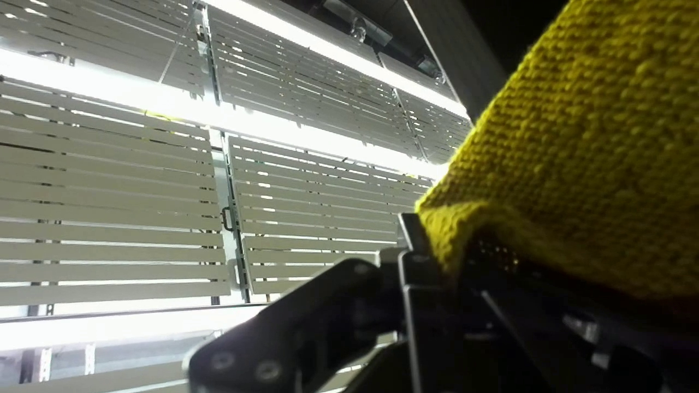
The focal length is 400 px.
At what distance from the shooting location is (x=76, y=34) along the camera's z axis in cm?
326.2

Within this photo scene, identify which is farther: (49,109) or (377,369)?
(49,109)

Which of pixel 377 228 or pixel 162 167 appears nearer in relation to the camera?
pixel 162 167

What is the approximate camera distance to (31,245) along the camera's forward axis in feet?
8.039

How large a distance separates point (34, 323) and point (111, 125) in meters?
1.491

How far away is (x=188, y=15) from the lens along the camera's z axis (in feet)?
13.491

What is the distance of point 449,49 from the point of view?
20.9 centimetres

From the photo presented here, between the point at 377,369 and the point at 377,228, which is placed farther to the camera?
the point at 377,228

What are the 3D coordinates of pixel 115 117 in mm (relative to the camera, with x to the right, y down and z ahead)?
(-1830, -615, 3131)

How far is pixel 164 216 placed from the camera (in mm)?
3013

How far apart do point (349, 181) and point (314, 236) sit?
0.886 meters

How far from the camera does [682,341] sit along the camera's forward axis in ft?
0.299

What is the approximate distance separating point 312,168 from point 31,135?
2.336m

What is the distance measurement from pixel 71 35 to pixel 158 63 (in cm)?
65.5

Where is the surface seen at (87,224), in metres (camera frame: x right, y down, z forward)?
(-1.752, 0.190, 2.679)

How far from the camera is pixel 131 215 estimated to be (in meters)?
2.869

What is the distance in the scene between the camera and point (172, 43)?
12.513 feet
